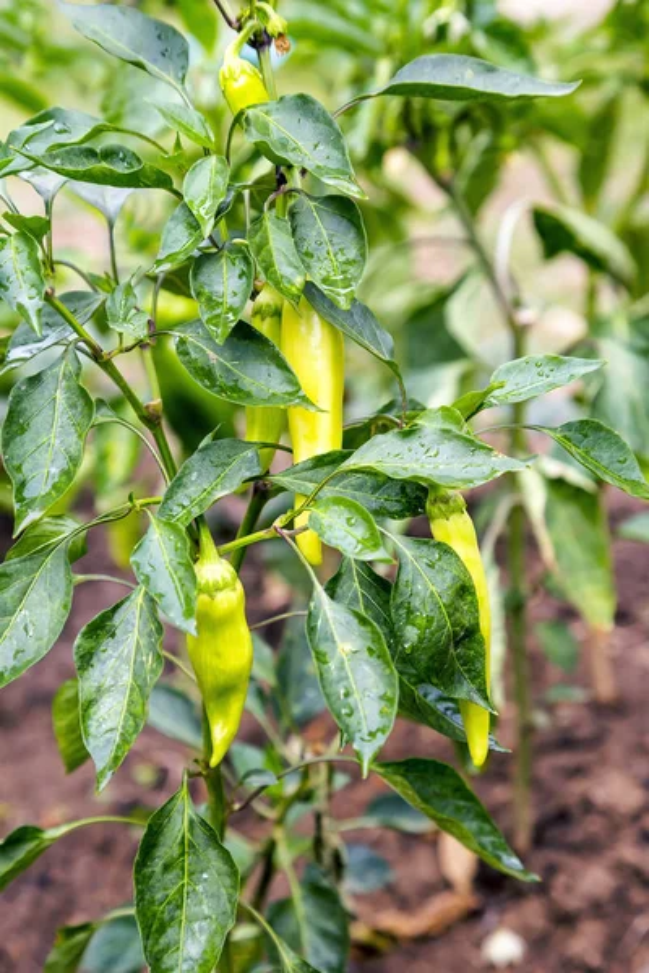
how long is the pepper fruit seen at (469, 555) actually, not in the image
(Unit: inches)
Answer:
It measures roughly 4.8 inches.
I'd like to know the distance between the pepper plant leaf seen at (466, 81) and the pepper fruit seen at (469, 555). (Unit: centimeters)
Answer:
21.5 centimeters or so.
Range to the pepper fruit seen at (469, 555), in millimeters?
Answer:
Somewhere near 700 millimeters.
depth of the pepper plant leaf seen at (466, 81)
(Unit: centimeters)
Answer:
It's 69.3 centimeters away.
